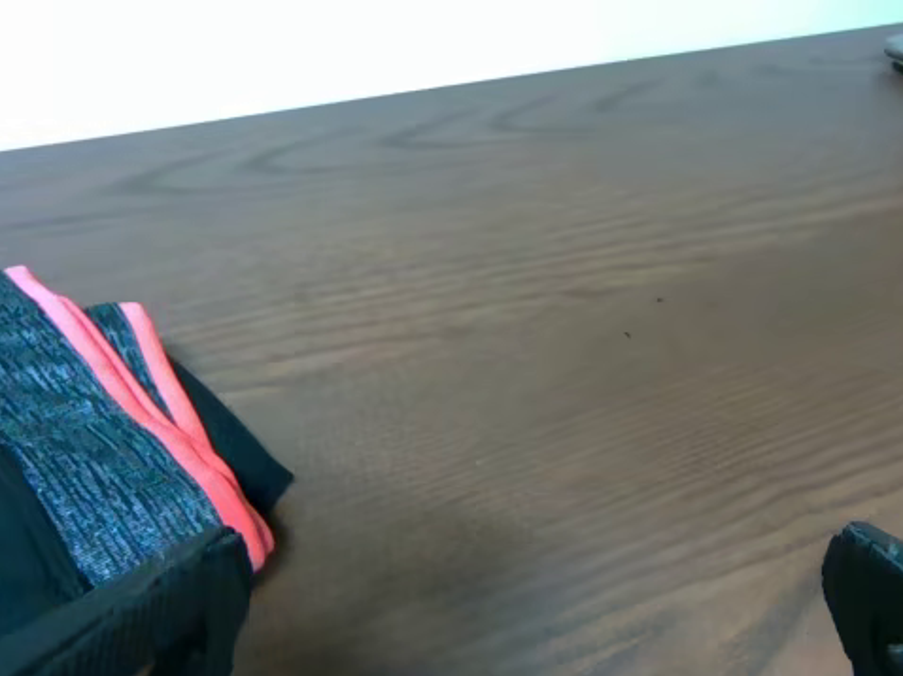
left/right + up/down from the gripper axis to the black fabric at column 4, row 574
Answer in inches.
Go 5.6 in to the left and 2.2 in down.
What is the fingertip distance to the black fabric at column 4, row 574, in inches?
6.3 in away.
